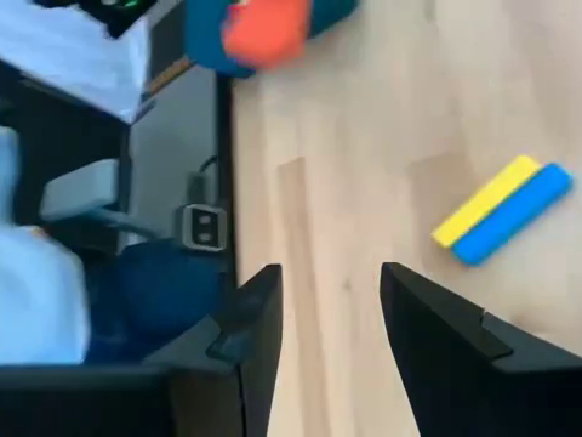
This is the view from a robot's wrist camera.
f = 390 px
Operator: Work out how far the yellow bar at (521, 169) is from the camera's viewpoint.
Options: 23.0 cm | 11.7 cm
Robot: 23.0 cm
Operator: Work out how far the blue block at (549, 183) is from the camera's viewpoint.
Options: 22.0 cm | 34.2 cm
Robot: 22.0 cm
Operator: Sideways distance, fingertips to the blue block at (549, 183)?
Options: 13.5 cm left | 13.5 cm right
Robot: 13.5 cm right
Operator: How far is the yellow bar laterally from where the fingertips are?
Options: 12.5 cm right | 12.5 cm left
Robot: 12.5 cm right
